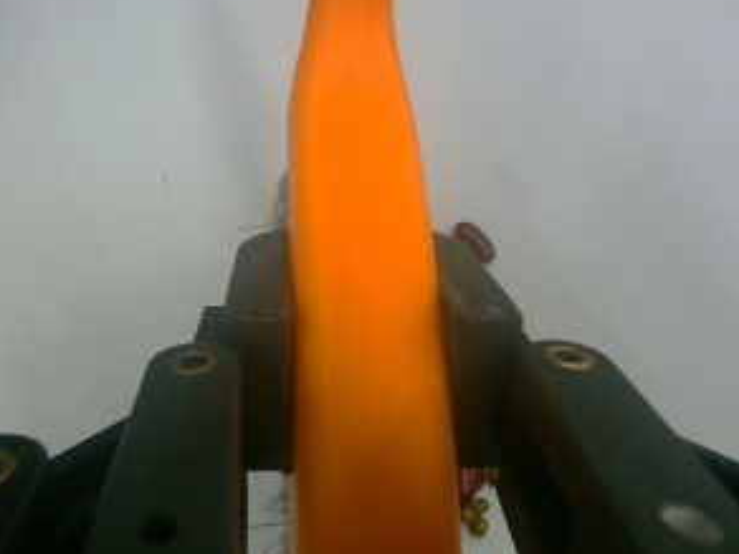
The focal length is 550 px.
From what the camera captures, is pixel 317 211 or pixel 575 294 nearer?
pixel 317 211

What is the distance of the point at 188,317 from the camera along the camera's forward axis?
0.569 ft

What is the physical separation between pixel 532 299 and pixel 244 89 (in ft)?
0.436

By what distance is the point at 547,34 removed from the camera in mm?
227

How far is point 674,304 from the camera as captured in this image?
0.182 meters

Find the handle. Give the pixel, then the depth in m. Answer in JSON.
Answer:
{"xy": [360, 398], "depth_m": 0.073}

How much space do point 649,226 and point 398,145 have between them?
0.468 ft

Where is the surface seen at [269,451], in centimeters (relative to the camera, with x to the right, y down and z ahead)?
(-1.4, 2.4, 7.5)

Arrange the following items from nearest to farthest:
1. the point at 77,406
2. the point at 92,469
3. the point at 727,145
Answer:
1. the point at 92,469
2. the point at 77,406
3. the point at 727,145

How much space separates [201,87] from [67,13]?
7.9cm

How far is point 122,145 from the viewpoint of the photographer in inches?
7.88

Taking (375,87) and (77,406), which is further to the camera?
(77,406)

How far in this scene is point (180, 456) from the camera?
0.173 ft

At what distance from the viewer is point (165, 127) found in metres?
0.204

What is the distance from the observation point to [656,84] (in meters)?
0.218

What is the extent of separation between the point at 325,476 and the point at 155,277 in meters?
0.129

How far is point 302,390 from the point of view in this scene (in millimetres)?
75

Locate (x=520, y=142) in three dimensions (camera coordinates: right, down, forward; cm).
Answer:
(5.3, -4.8, 20.5)
